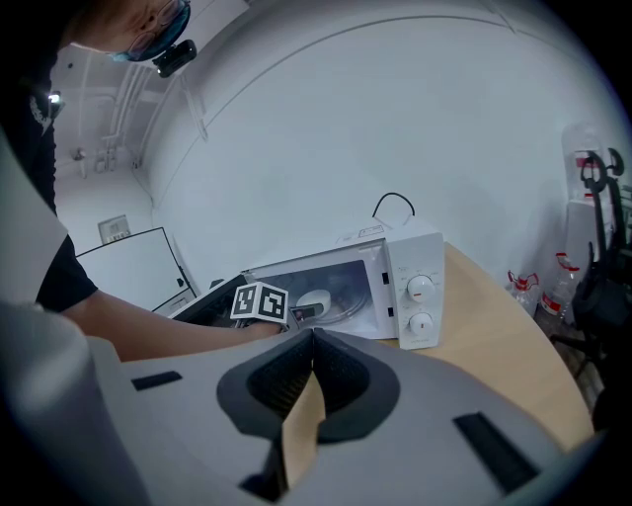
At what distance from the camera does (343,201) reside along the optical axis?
726 millimetres

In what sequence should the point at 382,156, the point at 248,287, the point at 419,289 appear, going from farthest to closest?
1. the point at 382,156
2. the point at 248,287
3. the point at 419,289

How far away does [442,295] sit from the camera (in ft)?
0.597

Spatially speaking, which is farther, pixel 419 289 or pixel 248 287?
pixel 248 287

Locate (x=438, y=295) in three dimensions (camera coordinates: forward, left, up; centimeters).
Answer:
(18.4, -18.8, -6.5)

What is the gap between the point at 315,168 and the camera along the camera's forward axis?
0.708 m

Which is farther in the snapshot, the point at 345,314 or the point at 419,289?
the point at 345,314

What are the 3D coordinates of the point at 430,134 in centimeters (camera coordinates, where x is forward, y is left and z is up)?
(47.1, -52.3, 53.8)

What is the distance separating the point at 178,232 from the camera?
54.71 inches

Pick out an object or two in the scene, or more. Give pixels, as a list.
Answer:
- forearm (148, 320)

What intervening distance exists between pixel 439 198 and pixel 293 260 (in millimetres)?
739

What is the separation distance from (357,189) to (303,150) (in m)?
0.350

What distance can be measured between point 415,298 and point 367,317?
17.3 cm

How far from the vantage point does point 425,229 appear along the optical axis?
190mm

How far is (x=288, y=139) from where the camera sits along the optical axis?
0.689 m

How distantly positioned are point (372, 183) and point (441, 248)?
594 millimetres

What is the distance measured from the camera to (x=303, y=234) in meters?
0.868

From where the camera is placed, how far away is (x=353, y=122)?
56.6 centimetres
